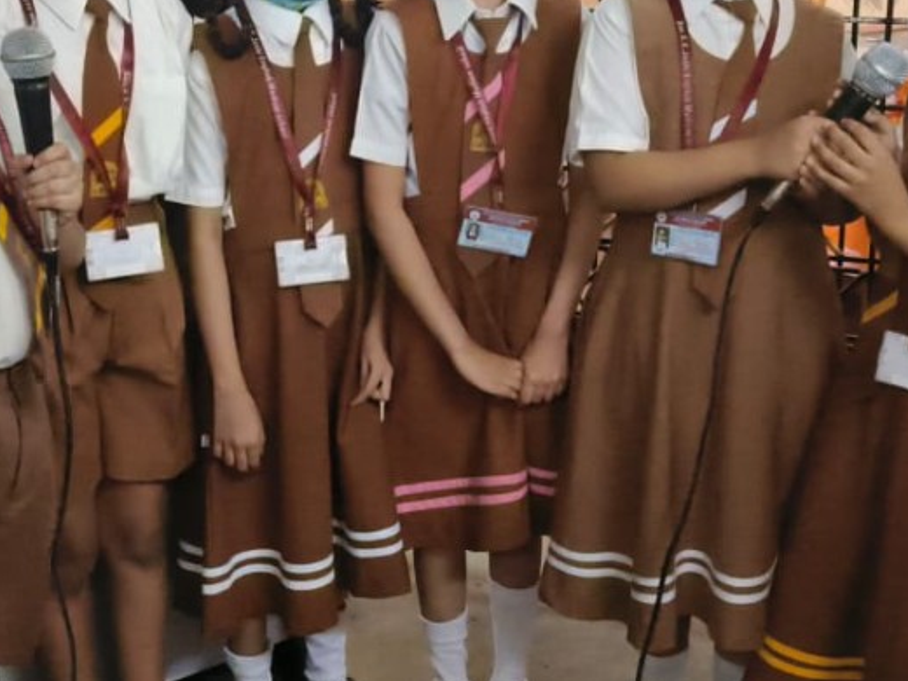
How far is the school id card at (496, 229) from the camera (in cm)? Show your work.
Edges: (459, 224), (533, 238)
True span ~ 11.6 cm
Span in pixels = sqrt((533 - 459)**2 + (238 - 224)**2) = 75 px
Focal length ~ 1230 px
Depth = focal length * true span / span in pixels = 1230 * 11.6 / 75 = 190.2 cm
